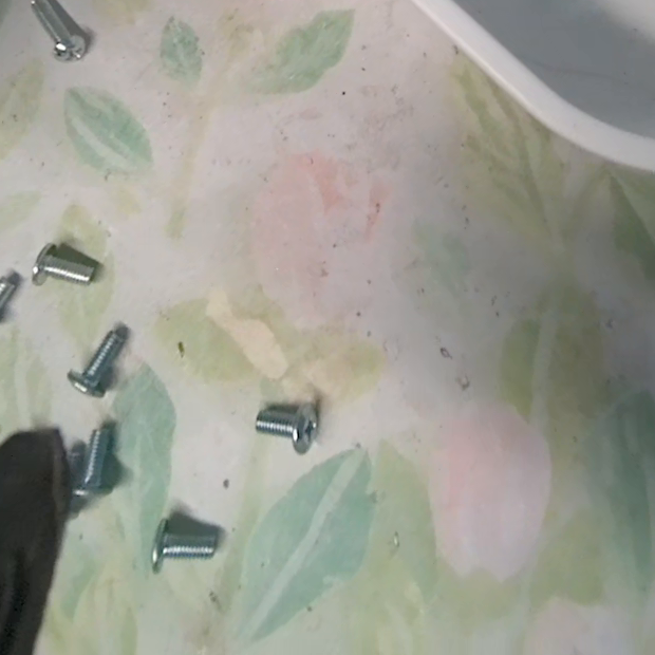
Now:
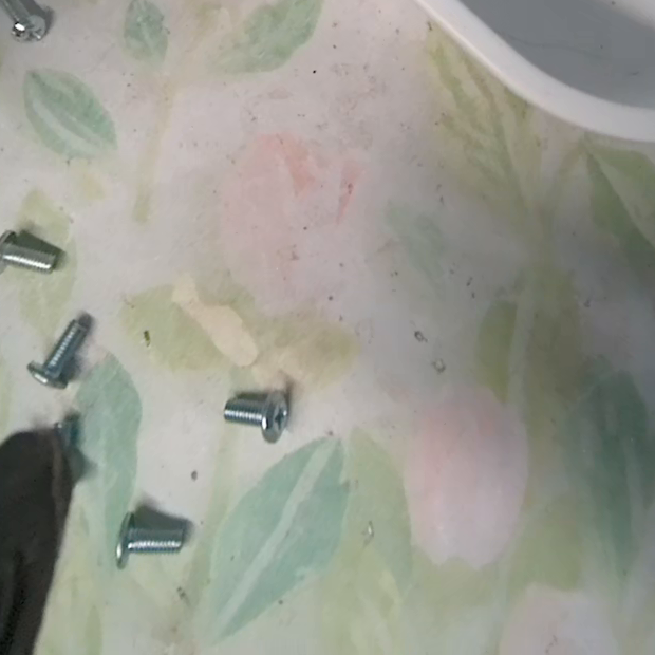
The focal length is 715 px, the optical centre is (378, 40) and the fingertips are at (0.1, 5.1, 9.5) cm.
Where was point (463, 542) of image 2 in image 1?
[486, 554]
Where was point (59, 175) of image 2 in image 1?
[98, 190]
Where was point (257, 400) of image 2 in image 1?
[287, 412]
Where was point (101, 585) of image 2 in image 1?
[136, 588]
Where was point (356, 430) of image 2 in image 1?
[383, 443]
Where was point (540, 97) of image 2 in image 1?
[561, 126]
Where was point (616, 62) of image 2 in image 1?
[638, 89]
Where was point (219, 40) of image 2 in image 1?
[251, 61]
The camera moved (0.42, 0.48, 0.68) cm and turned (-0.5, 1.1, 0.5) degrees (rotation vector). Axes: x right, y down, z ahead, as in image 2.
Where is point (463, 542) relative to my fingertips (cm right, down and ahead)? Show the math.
Same point in image 1: (486, 554)
Lens distortion: small
With the camera's turn undone = (486, 554) rotated by (0.5, -1.1, -0.5) degrees = (476, 542)
Shift in x = 476 - 463 = 13 px
Pixels from centre = 476 - 378 = 98 px
Depth = (focal length * move right - pixels from centre * move ahead) / shift = (715 * 0.42 - 98 * 0.68) / 13 = (300.3 - 66.64) / 13 = 233.66 / 13 = 18.0 cm
Right of the camera ≈ 2.1 cm
Down from the camera ≈ 11.8 cm
Offset = (right, down, depth) - fingertips = (2.1, 11.8, 18.0) - (0.1, 5.1, 9.5) = (2.0, 6.7, 8.5) cm
Between the fingers? no
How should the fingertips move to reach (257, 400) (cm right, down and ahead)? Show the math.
Same point in image 1: (287, 412)
Lens distortion: small
With the camera's turn undone = (287, 412) rotated by (0.5, -1.1, -0.5) degrees = (277, 406)
Shift in x = 277 - 257 = 20 px
Pixels from centre = 277 - 378 = -101 px
Depth = (focal length * move right - pixels from centre * move ahead) / shift = (715 * 0.42 - (-101) * 0.68) / 20 = (300.3 - (-68.68)) / 20 = 368.98 / 20 = 18.4 cm
Right of the camera ≈ -3.1 cm
Down from the camera ≈ 8.6 cm
Offset = (right, down, depth) - fingertips = (-3.1, 8.6, 18.4) - (0.1, 5.1, 9.5) = (-3.2, 3.5, 8.9) cm
Between the fingers? no
